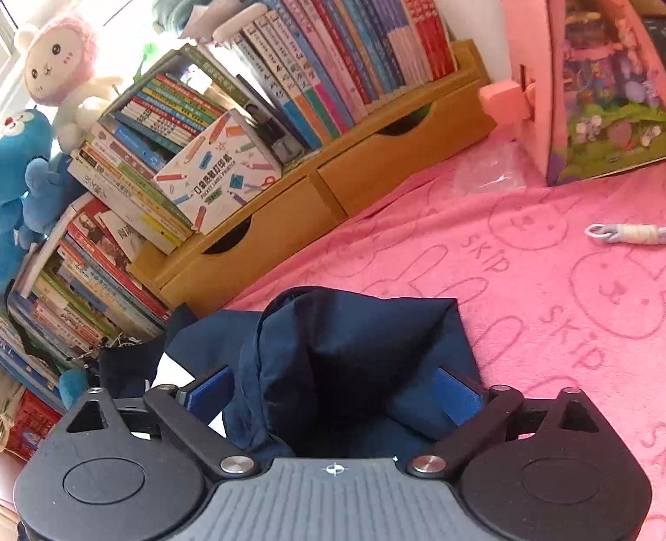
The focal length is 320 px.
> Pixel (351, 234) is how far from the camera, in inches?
About 13.3in.
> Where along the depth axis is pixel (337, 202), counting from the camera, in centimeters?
About 36.0cm.
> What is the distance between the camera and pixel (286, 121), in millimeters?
About 338mm.
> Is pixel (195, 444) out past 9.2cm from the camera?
No.
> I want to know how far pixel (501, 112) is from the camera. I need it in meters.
About 0.235m.
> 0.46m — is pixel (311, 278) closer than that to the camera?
Yes.
